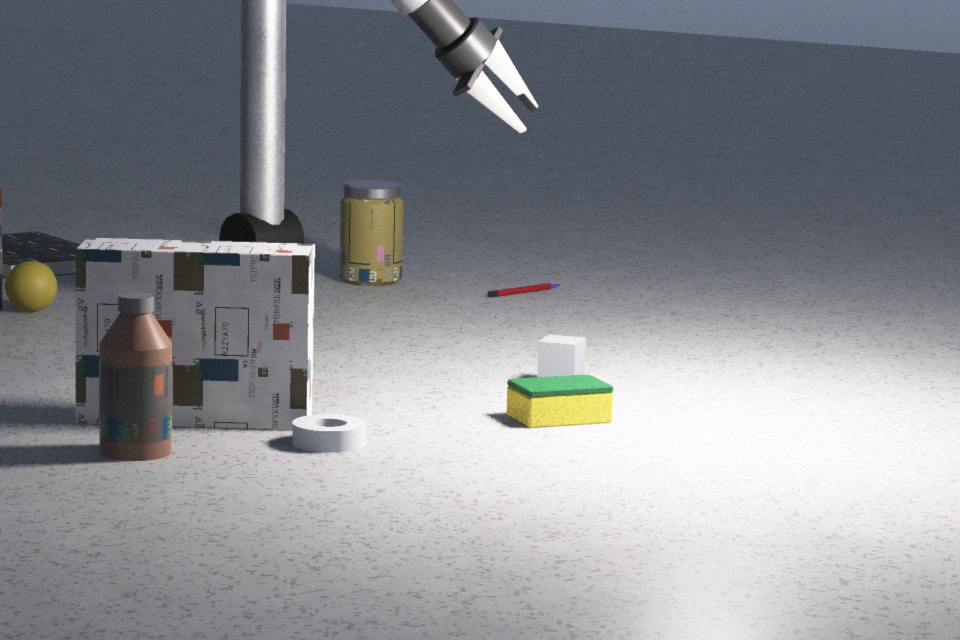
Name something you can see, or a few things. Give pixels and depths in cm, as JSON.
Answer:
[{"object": "box", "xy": [209, 325], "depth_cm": 219.8}, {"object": "jar", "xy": [371, 233], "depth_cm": 293.5}]

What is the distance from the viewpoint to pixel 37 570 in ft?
5.81

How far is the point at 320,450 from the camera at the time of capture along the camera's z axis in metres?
2.14

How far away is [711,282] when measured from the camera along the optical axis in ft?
10.00

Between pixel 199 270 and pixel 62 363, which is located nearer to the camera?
pixel 199 270

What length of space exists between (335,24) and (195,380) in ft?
16.71

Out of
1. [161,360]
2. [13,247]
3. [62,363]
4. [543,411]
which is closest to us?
[161,360]

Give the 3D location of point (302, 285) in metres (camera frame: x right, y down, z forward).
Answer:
(-0.158, -0.031, 2.191)

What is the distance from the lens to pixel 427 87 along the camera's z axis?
540.8 cm

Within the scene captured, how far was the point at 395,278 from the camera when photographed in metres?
2.96

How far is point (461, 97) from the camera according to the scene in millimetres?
5214

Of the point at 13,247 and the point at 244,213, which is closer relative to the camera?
the point at 244,213

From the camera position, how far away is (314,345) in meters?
2.60

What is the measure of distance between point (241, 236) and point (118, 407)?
602mm

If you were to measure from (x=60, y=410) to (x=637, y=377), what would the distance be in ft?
1.93

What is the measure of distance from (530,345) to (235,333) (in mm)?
508

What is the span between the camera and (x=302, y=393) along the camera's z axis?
7.249 feet

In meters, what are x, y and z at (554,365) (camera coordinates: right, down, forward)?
(0.073, 0.045, 2.411)
